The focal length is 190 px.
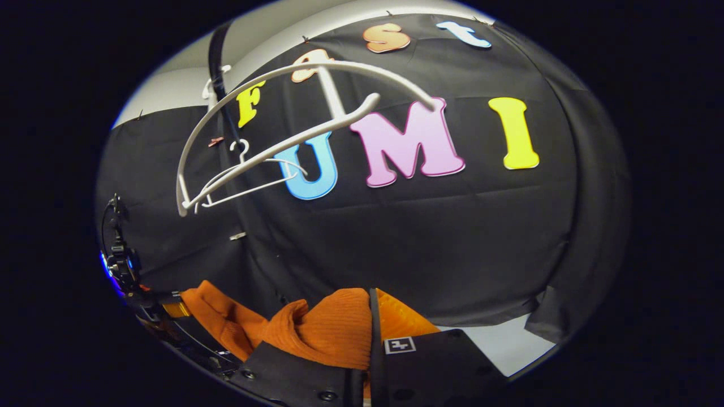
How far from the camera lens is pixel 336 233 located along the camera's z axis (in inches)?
28.91

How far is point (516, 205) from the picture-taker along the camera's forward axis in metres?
0.439

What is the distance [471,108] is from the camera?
1.325 feet

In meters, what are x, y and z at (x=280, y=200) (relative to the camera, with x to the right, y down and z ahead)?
(-0.398, -0.040, 0.799)

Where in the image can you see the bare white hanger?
[271,130]

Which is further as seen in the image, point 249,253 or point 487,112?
point 249,253

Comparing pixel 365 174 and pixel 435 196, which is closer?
pixel 435 196

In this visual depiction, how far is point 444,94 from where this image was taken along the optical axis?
42.3 centimetres

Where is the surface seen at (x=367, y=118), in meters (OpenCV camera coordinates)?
(0.014, -0.348, 0.551)

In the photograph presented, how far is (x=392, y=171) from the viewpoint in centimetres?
57.8

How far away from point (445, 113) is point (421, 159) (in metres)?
0.193

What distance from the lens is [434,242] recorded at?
1.948 ft

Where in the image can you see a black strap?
(218,73)

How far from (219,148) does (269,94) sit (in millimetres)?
516

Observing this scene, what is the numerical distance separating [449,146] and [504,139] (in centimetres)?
20.1

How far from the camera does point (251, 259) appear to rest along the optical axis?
94.6 centimetres

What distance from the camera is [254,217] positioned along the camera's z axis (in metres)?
0.909

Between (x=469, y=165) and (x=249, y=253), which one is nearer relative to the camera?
(x=469, y=165)

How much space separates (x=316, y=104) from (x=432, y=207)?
0.627 meters
